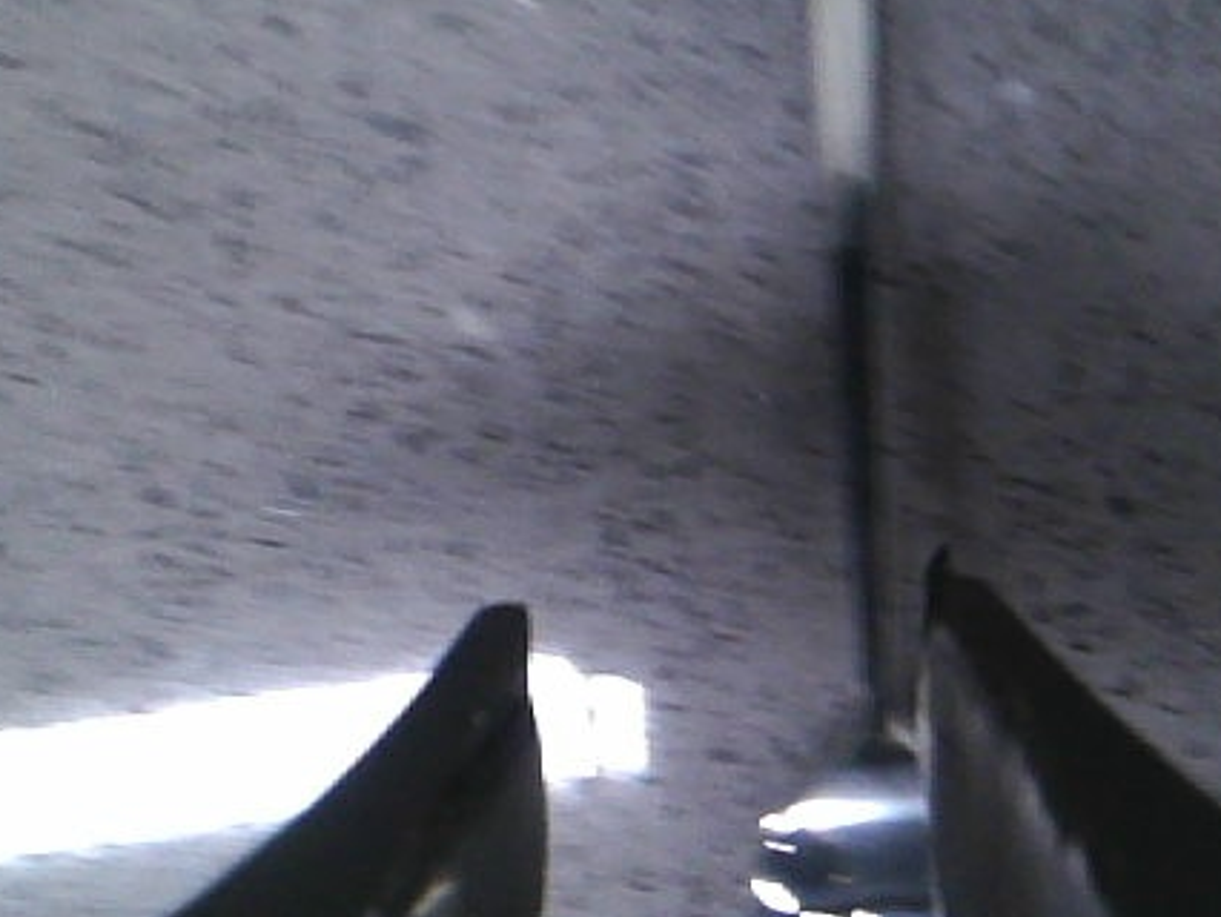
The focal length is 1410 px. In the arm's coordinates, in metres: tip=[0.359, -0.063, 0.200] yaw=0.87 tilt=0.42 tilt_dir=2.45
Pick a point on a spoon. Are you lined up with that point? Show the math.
Spoon: pixel (844, 858)
Spot straight below the gripper: (739, 567)
Error right in the image: about 0.014 m
Error up in the image: about -0.042 m
Image right, in the arm's axes = (cos(yaw), sin(yaw)) = (cos(0.87), sin(0.87)) = (0.645, 0.764)
Image up, in the arm's axes = (-sin(yaw), cos(yaw)) = (-0.764, 0.645)
Move = error right * image right + error up * image up = 0.014 * (0.645, 0.764) + (-0.042) * (-0.764, 0.645) = (0.041, -0.016) m
Target = tip + move = (0.359, -0.063) + (0.041, -0.016) = (0.400, -0.079) m
Distance to move = sqrt(0.041^2 + (-0.016)^2) = 0.044 m
Lined up (within 0.02 m)? 0.044 >= 0.02, so no
